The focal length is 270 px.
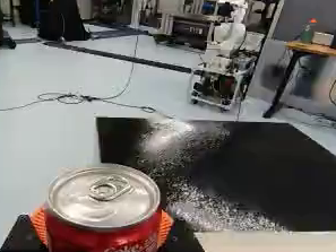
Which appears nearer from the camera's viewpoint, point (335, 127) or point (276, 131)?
point (276, 131)

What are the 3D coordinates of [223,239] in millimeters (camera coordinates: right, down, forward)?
(68, 141, 344)

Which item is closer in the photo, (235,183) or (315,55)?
(235,183)

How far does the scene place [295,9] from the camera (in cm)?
330.4

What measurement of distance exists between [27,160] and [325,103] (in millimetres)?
3204

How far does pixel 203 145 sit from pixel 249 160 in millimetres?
87

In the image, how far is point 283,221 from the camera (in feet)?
1.317

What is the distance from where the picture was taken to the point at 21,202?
4.221ft

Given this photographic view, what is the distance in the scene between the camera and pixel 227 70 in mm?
3076

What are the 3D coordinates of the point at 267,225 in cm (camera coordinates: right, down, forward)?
(13.0, 13.4, 38.5)

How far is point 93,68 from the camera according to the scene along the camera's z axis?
12.999 ft

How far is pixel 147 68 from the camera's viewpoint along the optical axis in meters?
4.377

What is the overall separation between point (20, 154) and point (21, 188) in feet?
1.247

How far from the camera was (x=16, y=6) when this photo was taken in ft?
21.686

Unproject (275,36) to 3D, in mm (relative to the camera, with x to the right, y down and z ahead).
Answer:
(1134, -953, 3462)

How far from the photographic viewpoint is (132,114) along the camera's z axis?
2682 millimetres

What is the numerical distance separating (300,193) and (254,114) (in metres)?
2.885

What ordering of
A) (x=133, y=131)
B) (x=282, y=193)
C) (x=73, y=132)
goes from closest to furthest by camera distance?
(x=282, y=193), (x=133, y=131), (x=73, y=132)

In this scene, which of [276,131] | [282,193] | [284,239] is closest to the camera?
[284,239]

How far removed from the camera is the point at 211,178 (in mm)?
468

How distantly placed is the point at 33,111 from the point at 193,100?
1.809 meters

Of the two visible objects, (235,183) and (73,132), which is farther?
(73,132)

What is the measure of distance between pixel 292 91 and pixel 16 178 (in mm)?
3209
